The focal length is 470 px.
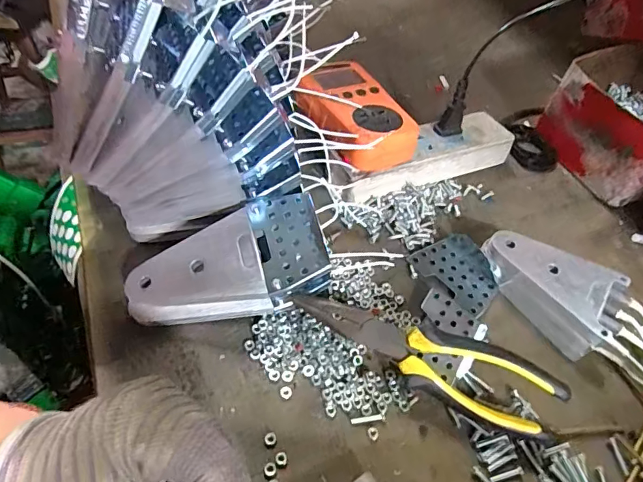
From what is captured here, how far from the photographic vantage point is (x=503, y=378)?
0.334 meters

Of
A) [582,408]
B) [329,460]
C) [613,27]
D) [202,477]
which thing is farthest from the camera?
[613,27]

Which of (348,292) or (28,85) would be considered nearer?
(348,292)

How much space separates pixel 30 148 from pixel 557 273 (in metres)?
1.493

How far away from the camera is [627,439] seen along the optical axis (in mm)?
316

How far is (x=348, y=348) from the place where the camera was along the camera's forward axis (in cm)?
33.0

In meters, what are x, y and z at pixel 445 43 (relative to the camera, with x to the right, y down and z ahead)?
(0.166, -0.265, 0.631)

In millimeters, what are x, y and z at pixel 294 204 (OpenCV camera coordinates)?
(-19, -25, 329)

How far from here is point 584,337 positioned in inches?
13.32

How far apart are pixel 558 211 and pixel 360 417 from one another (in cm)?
28.9

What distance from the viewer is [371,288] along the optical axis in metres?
0.365

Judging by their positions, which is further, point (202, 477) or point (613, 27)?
point (613, 27)

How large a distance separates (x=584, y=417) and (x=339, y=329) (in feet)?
0.589

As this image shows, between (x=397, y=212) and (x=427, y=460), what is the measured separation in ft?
0.661

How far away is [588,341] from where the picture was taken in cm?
33.7

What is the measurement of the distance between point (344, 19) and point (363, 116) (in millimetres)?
271

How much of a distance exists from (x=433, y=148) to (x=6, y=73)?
4.798 ft

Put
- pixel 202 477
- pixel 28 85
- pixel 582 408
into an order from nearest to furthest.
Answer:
pixel 202 477
pixel 582 408
pixel 28 85

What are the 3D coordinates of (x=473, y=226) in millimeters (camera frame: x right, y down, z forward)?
(138, -13, 426)

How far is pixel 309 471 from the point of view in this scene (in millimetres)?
279

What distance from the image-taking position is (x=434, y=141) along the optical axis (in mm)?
438

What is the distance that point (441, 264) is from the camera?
0.387m

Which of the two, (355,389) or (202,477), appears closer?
(202,477)
